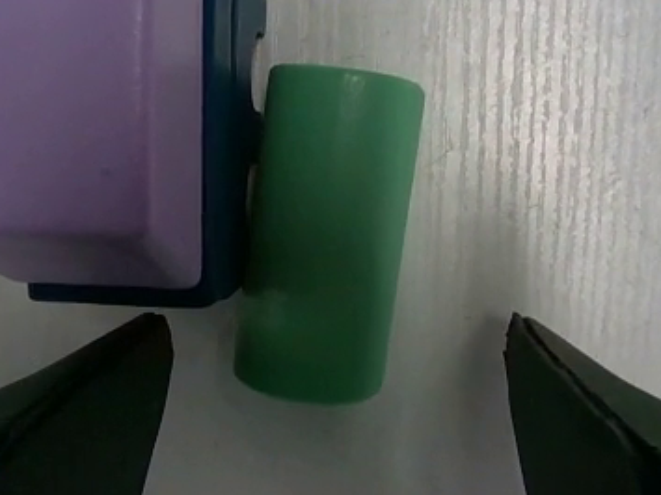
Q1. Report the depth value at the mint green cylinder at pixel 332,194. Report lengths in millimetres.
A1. 126mm from the camera.

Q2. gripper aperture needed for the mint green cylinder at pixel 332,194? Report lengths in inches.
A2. 1.1in

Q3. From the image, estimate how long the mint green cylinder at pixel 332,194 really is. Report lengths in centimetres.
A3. I make the mint green cylinder at pixel 332,194 about 6.0cm.

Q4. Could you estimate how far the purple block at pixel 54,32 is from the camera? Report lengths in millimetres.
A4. Approximately 84mm.

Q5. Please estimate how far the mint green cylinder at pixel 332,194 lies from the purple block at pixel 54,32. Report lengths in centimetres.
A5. About 5.4cm.

